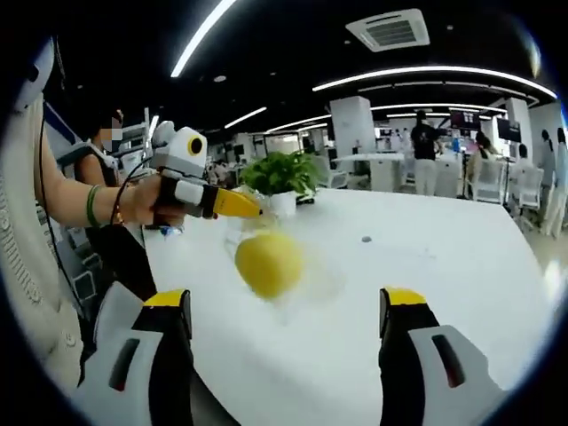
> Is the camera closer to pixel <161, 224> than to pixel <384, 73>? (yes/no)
Yes.
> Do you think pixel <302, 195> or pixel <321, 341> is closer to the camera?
Pixel <321, 341>, I think.
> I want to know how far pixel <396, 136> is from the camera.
Roughly 460.9 cm from the viewpoint.
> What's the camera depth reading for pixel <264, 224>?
I'd estimate 20.2 cm.
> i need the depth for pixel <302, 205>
Maybe 106.6 cm.
